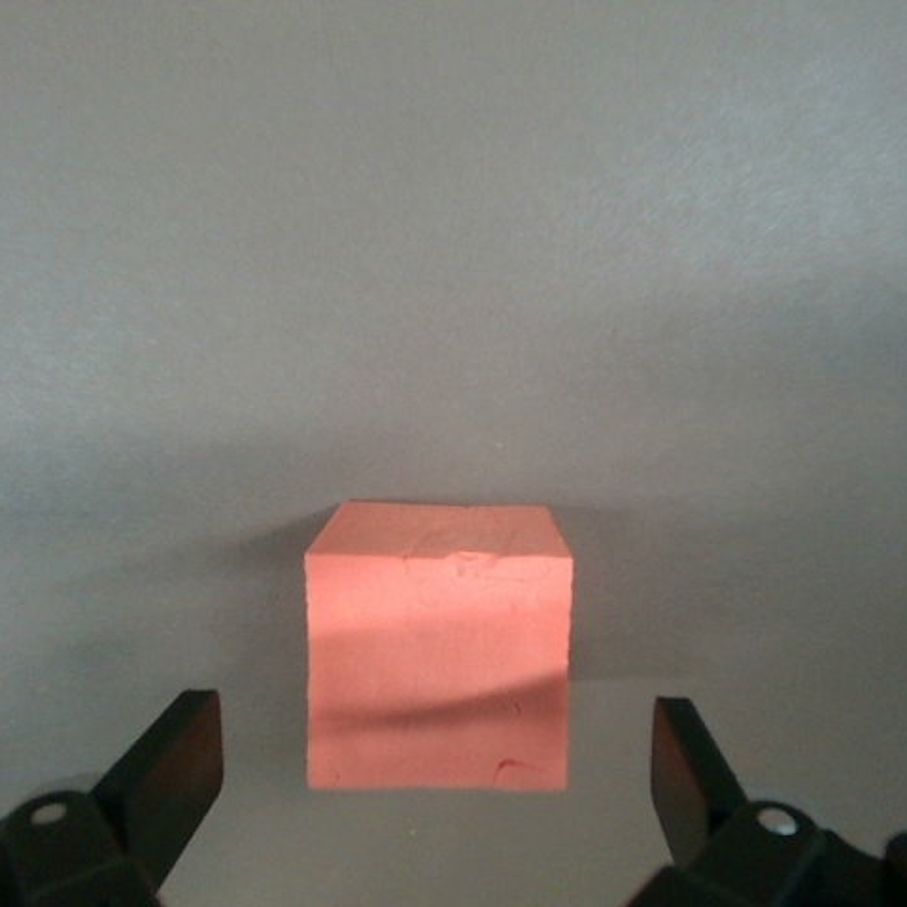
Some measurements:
**How far are the pincers' tips from the orange block in inches? Roughly is fine.**
~1 inch

